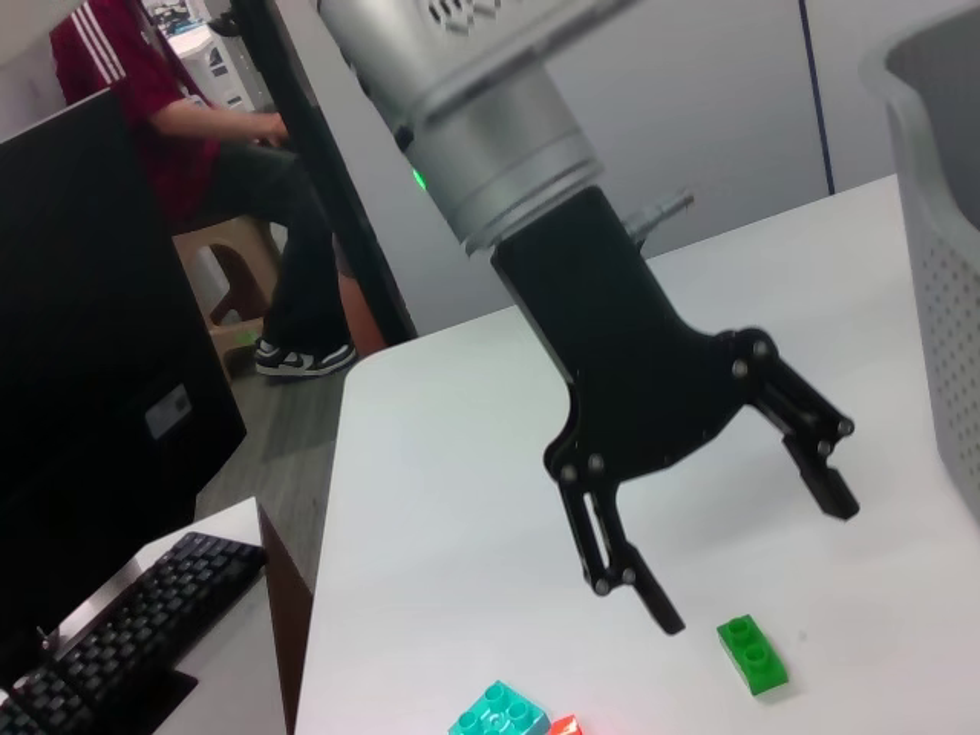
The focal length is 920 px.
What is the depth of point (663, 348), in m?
0.301
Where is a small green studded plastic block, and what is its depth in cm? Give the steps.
Pixel: (757, 651)
Edge pixels: (730, 619), (773, 687)
Apparent size = sqrt((773 - 730)**2 + (687 - 619)**2) = 80 px
True size ~ 3.1 cm
Depth = focal length * true size / apparent size = 920 * 3.1 / 80 = 35.6 cm
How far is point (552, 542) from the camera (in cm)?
47.8
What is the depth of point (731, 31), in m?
0.716
